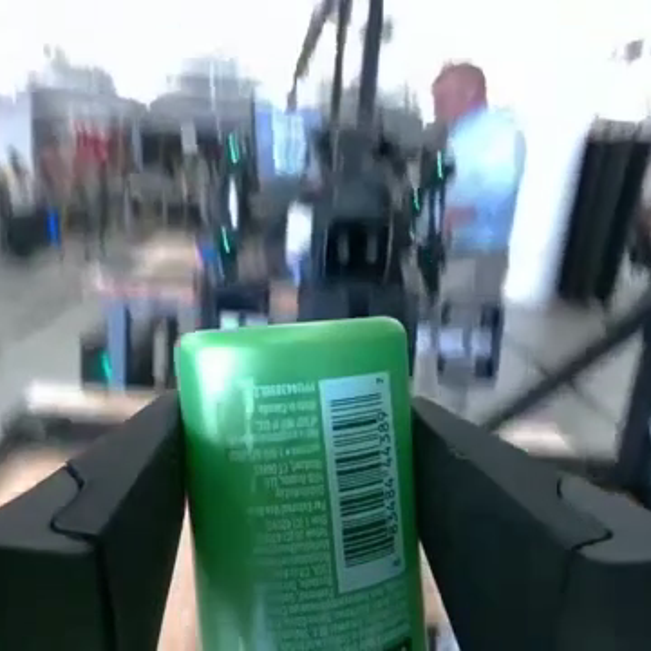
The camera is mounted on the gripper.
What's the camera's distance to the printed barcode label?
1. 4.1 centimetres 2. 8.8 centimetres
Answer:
2
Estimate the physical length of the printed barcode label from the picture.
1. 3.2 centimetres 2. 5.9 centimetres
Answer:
1
